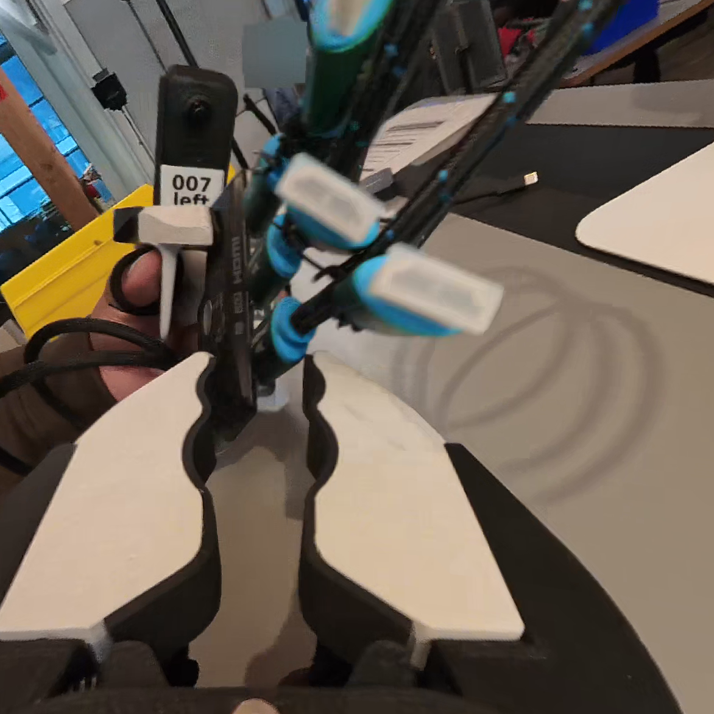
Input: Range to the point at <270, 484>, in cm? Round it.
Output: 25
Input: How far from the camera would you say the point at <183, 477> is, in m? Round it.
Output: 0.08
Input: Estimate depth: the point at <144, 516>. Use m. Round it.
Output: 0.07
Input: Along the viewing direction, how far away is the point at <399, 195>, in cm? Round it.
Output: 52
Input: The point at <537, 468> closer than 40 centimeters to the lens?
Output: yes
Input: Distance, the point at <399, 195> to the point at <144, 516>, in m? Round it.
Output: 0.48
